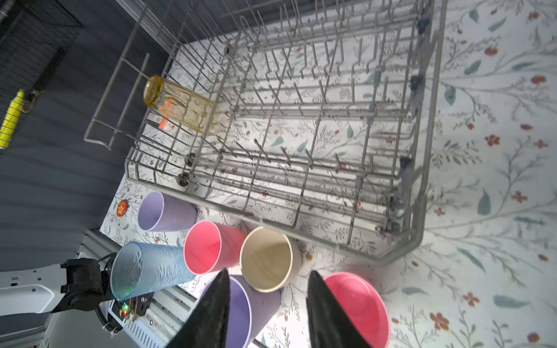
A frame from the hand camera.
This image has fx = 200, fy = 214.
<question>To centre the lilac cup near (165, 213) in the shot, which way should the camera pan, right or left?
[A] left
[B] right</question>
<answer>[A] left</answer>
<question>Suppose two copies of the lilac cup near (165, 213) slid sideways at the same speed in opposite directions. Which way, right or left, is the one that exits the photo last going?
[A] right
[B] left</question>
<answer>[A] right</answer>
